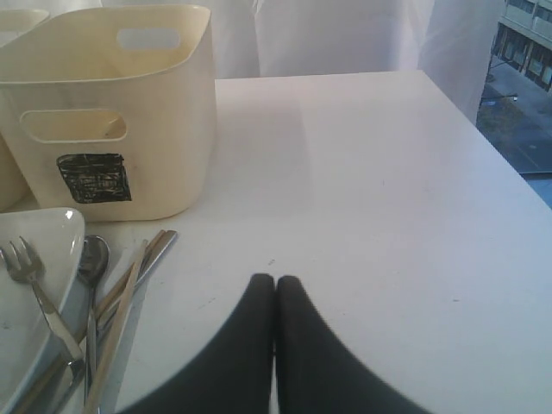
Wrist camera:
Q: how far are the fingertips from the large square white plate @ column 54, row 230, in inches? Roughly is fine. 12
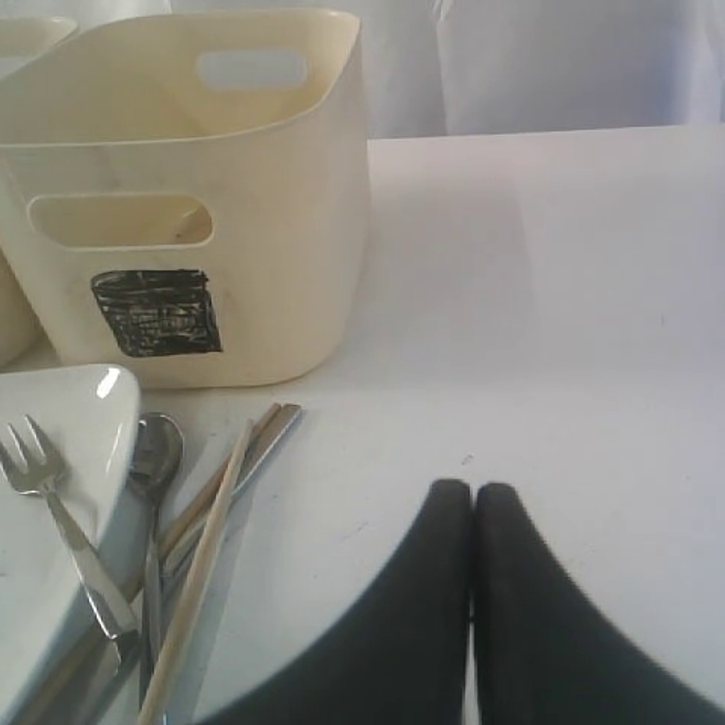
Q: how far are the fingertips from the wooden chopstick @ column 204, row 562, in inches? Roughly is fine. 8
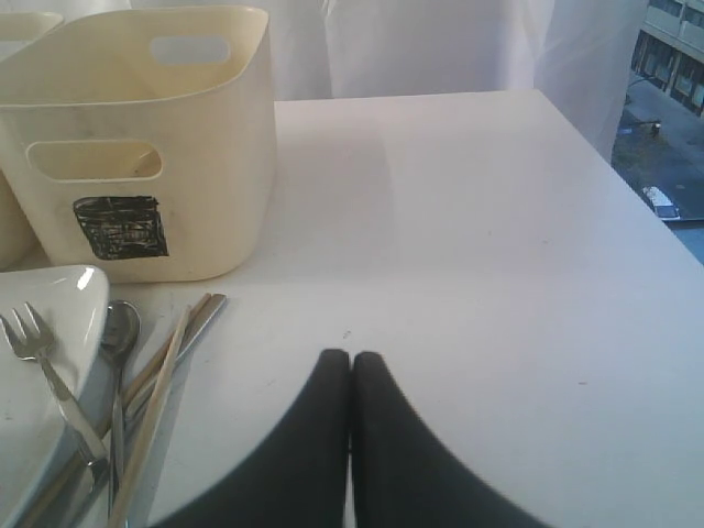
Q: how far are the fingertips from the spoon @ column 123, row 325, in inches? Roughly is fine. 11
